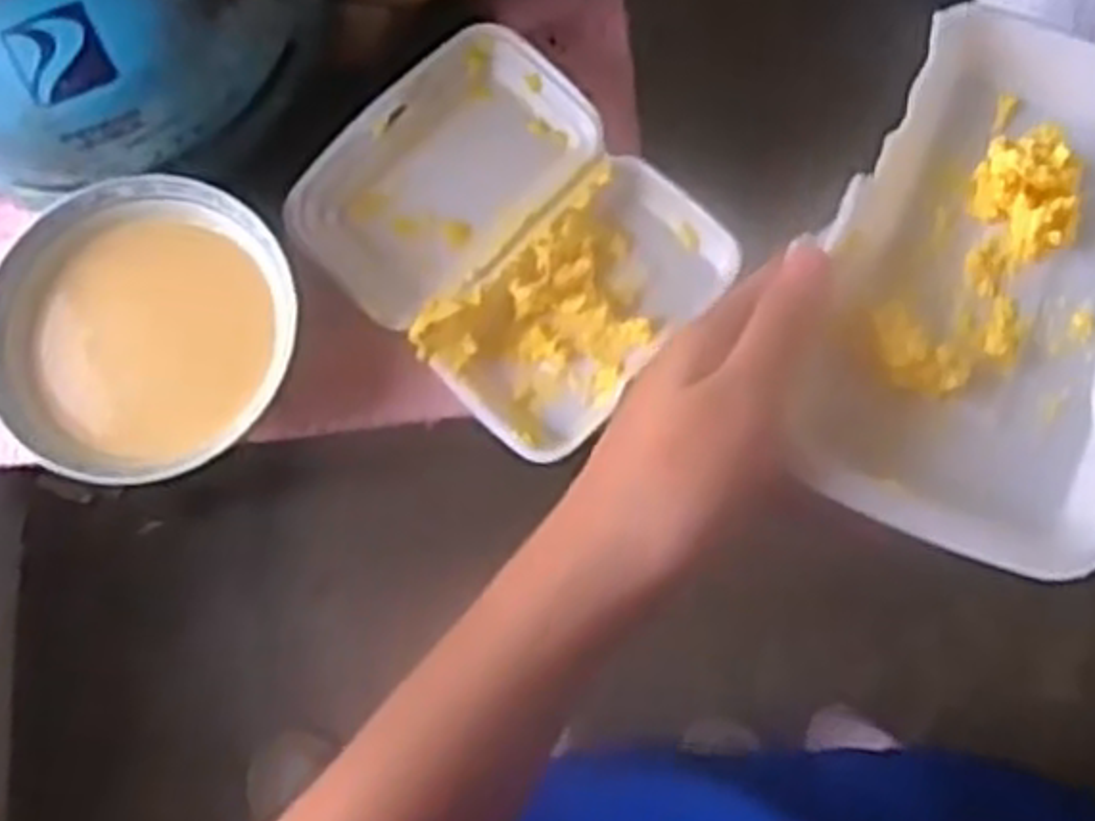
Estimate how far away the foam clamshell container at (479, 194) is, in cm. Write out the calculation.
Opposite edges: (331, 142), (613, 409)
Physical size ≈ 23.5 cm
Size in pixels = √((613 - 331)² + (409 - 142)²) = 388 px
Focal length ≈ 1300 px
Depth = focal length · physical size / size in pixels = 1300 · 23.5 / 388 = 78.7 cm
